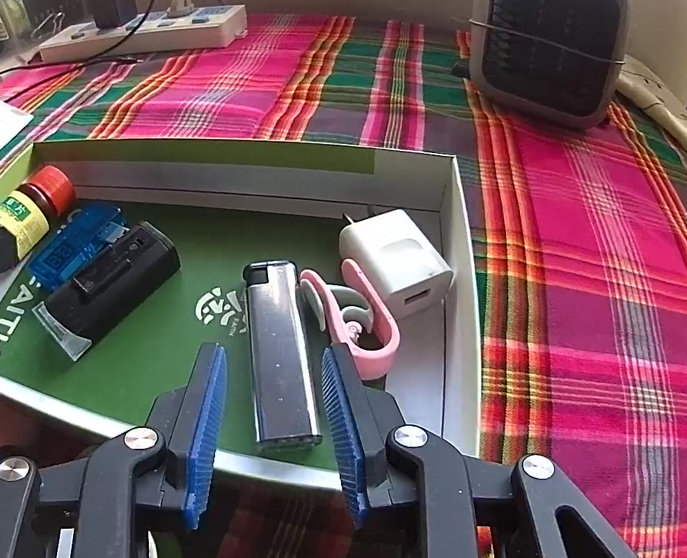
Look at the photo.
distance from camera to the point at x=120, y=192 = 221 millimeters
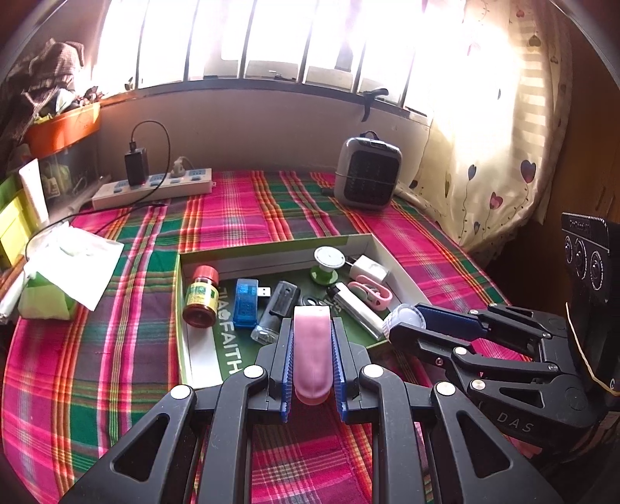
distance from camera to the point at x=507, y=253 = 746 millimeters
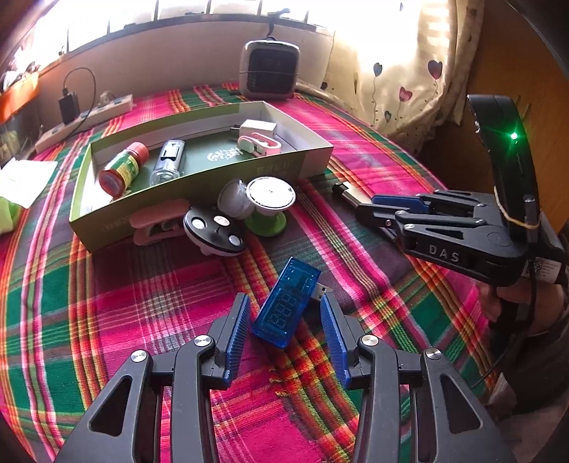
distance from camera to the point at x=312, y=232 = 175 millimeters
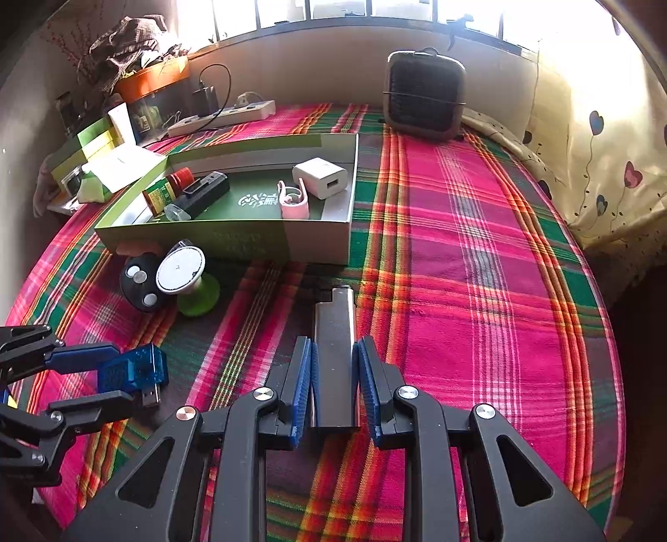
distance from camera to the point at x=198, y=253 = 137 millimeters
